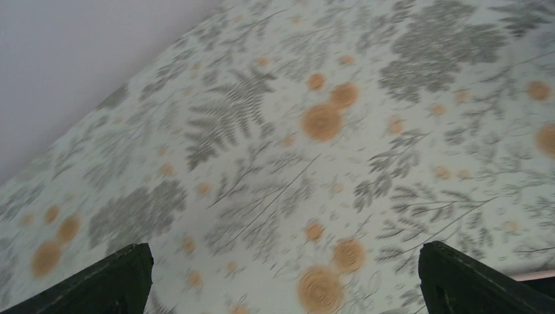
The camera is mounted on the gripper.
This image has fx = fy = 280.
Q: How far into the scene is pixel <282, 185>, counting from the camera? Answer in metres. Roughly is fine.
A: approximately 0.30 m
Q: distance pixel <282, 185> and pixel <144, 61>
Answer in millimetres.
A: approximately 296 mm
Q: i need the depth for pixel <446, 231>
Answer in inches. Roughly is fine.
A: approximately 10 in
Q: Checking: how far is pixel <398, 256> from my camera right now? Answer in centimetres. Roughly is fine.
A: approximately 25 cm
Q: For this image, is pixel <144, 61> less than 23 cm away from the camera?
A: no
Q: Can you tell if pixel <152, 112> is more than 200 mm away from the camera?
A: yes
